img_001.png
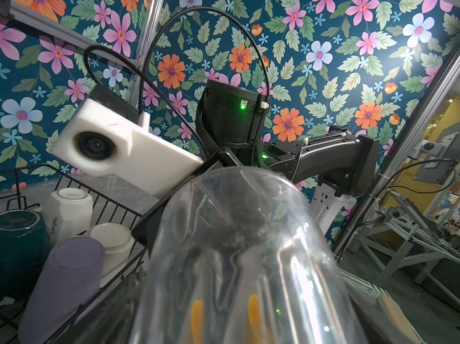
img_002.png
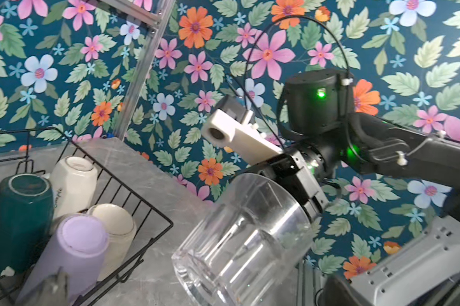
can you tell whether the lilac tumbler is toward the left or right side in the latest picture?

left

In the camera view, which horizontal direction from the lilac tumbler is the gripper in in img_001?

right

